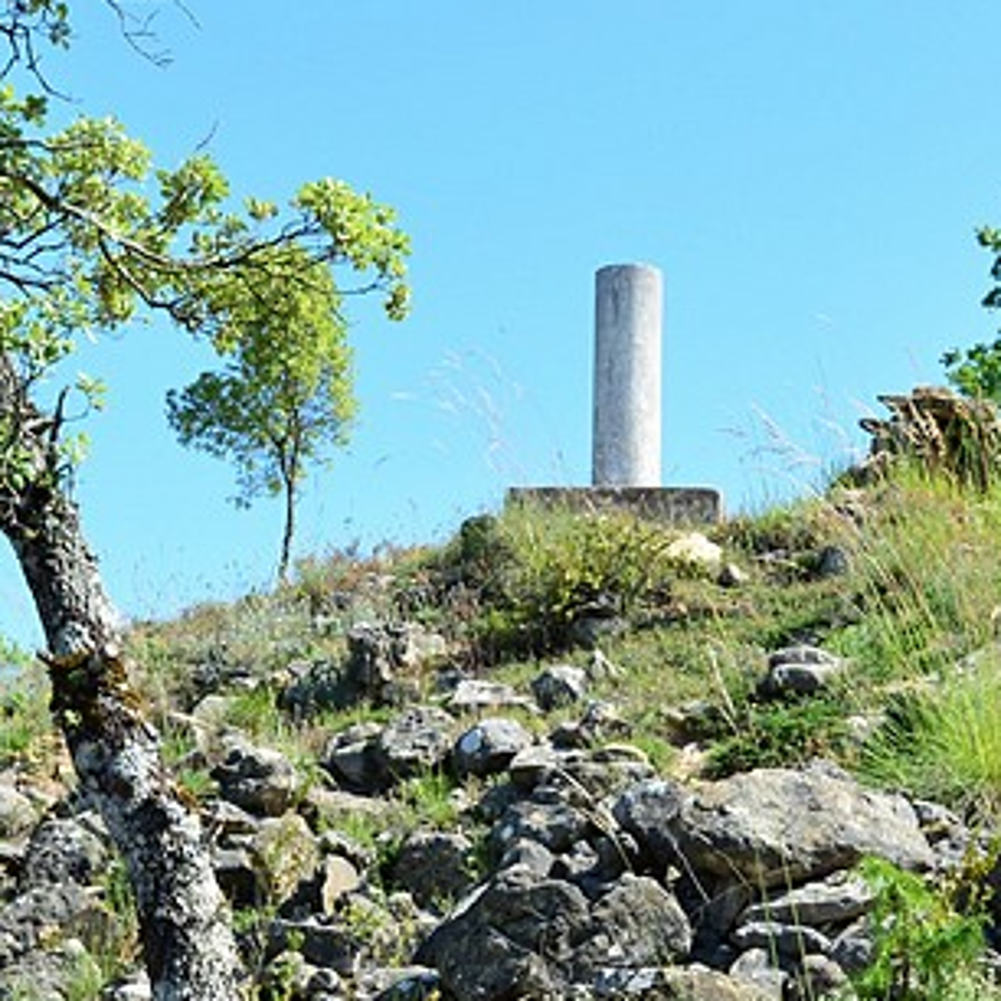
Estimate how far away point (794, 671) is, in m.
8.102
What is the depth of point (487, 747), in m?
7.578
